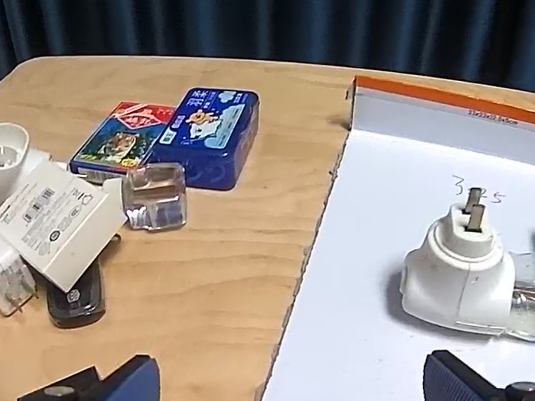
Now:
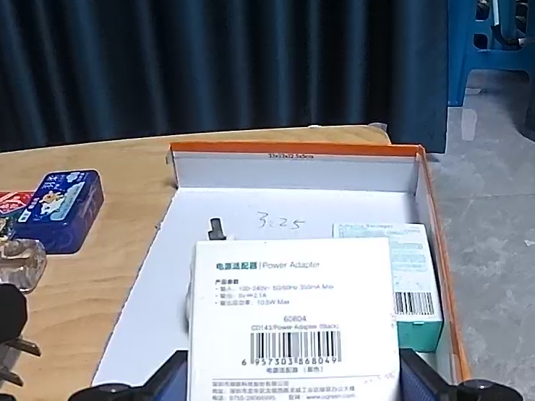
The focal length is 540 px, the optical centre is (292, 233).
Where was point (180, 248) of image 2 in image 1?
[366, 205]
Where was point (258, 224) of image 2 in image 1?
[453, 189]
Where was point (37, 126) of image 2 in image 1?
[130, 39]
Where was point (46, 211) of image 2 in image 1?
[198, 134]
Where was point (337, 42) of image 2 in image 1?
out of view
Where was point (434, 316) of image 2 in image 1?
out of view
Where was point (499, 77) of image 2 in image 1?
out of view
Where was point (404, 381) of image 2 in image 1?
on the gripper
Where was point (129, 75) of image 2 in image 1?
out of view
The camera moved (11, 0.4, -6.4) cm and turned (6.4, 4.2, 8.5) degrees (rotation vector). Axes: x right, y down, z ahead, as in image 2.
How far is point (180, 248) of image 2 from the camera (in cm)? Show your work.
Same point in image 1: (366, 205)
Lens distortion: small
With the camera's turn undone = (366, 205) rotated by (-6.4, -4.2, -8.5) degrees = (326, 258)
Disparity in x = 326 − 180 = 146 px
Pixels from centre = 326 − 292 = 34 px
Depth = (focal length × move right − pixels from centre × move ahead) ÷ disparity = (540 × 11 − 34 × (-6.4)) ÷ 146 = (5940 − (-217.6)) ÷ 146 = 6157.6 ÷ 146 = 42.2 cm
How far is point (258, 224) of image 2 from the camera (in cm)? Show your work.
Same point in image 1: (453, 189)
Lens distortion: too large to triangulate
Depth ≈ 43.7 cm
